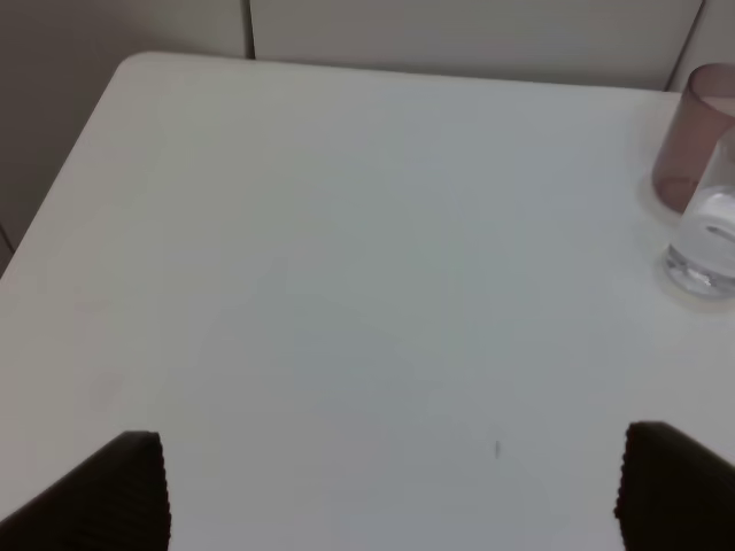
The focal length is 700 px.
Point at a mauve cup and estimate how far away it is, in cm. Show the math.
Location: (705, 111)
Edge pixels: (669, 207), (726, 65)
Span in the image = √((726 − 669)² + (207 − 65)²) = 153 px
Actual span ≈ 11.4 cm
Depth = focal length × actual span ÷ span in the image = 700 × 11.4 ÷ 153 = 52.2 cm
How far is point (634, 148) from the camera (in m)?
0.607
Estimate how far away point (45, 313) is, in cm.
45.9
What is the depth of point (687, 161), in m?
0.516
